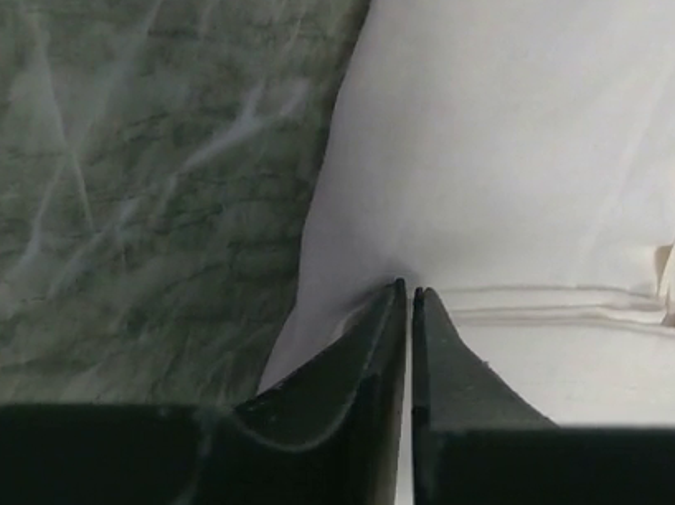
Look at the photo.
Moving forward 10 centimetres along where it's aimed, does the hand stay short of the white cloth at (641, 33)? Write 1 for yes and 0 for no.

0

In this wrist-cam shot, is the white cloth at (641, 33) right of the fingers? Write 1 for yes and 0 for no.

1

